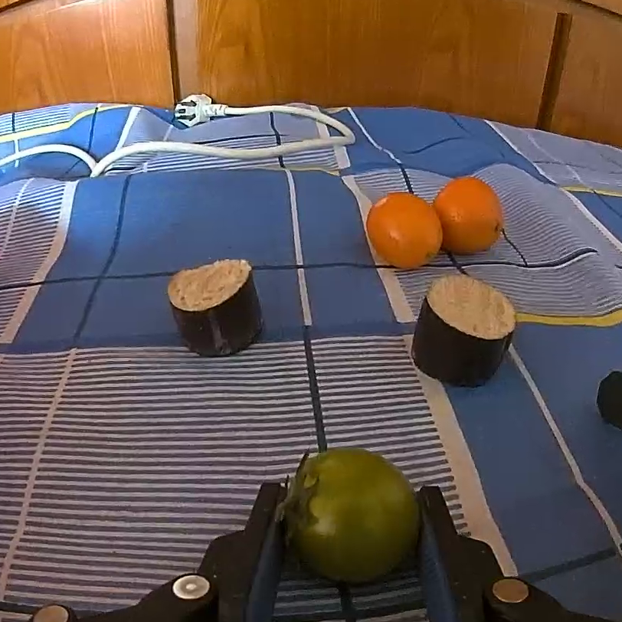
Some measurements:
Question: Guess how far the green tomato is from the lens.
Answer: about 10.1 centimetres

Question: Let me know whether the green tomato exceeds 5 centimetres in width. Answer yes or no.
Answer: no

